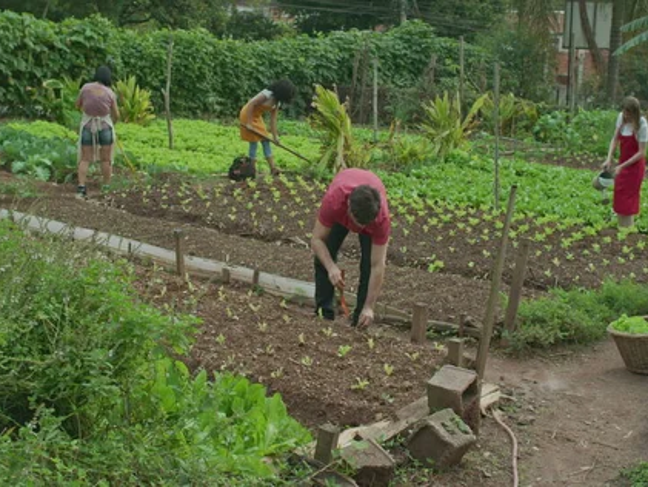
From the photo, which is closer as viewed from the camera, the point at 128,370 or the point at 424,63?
the point at 128,370

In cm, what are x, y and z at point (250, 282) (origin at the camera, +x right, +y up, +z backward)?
(-60, -32, -875)

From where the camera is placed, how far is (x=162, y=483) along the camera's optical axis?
13.3 ft

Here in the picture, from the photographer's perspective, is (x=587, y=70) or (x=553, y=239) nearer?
(x=553, y=239)

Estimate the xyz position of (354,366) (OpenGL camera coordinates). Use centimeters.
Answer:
(19, -75, -654)

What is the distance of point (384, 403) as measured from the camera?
6.12m

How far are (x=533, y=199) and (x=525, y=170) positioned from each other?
3.08 m

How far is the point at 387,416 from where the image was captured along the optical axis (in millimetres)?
5958

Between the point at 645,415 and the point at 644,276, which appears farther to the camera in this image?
the point at 644,276

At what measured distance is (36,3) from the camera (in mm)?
39256

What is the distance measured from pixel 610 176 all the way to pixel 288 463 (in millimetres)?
8492

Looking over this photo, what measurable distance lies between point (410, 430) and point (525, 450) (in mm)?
802

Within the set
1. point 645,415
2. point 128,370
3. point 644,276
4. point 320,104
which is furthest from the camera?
point 320,104

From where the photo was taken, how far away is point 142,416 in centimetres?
446

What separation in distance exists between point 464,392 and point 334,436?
119 centimetres

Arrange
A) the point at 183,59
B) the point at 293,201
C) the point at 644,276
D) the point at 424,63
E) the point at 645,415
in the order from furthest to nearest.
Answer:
the point at 424,63 → the point at 183,59 → the point at 293,201 → the point at 644,276 → the point at 645,415

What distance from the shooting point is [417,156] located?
1657 cm

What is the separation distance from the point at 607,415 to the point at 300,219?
5.56 metres

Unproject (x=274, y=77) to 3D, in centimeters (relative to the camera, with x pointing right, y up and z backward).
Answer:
(-125, 421, -2723)

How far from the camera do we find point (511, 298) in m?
7.51

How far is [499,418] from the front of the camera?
6406 millimetres

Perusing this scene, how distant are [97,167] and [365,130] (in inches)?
397

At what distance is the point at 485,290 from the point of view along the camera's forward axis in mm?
9124
